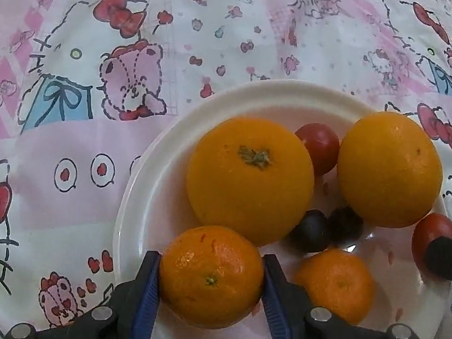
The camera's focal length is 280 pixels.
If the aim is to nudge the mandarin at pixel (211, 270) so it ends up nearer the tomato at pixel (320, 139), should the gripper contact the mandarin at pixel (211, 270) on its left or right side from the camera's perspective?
Left.

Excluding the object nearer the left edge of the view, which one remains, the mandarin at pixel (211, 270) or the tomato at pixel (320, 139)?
The tomato.

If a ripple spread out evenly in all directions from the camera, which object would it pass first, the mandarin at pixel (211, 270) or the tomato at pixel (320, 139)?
The mandarin.

